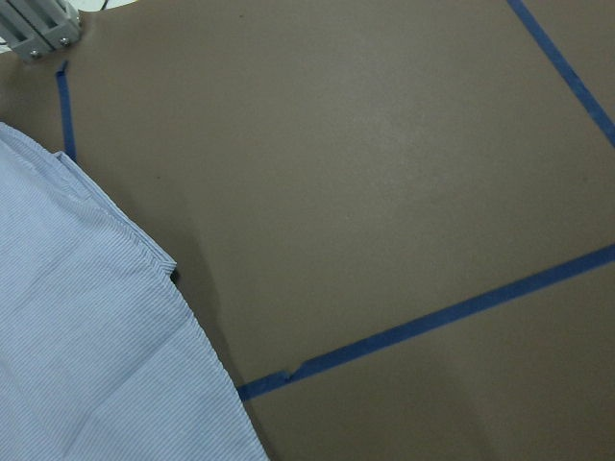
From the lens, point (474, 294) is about 287 mm away.
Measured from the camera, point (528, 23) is 353 mm away.
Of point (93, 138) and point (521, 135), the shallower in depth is point (521, 135).
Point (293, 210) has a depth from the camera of 334 mm.
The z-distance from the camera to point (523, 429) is 255 mm.
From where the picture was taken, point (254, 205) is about 342 mm away.
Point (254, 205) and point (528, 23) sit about 262 mm from each other.
